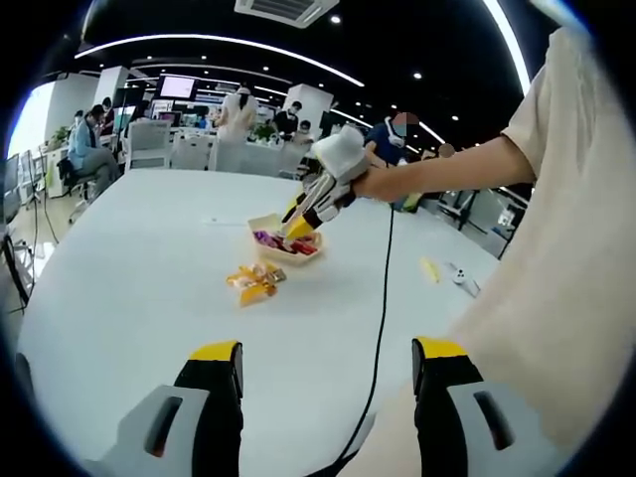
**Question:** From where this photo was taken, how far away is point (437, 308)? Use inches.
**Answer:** Roughly 19.0 inches.

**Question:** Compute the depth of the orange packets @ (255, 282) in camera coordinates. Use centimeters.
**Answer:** The camera is 36.2 centimeters from the orange packets @ (255, 282).

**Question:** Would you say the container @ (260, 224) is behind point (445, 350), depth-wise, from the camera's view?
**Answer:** yep

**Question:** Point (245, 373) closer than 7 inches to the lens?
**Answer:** nope

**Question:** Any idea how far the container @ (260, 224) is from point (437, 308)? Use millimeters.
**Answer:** Best guess: 531 millimeters.

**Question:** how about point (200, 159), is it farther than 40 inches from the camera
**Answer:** yep

